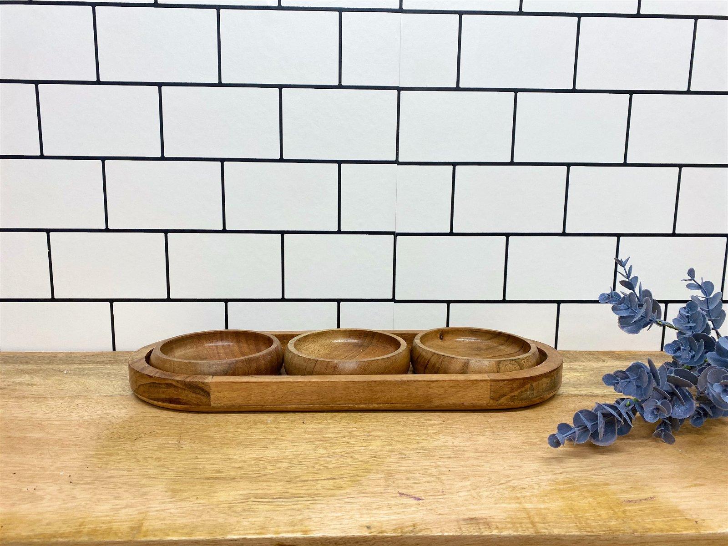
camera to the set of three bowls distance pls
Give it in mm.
593

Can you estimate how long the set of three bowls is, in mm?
356

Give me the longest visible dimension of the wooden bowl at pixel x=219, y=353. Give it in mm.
119

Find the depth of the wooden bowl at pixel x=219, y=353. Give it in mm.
595

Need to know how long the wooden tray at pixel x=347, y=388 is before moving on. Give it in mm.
350

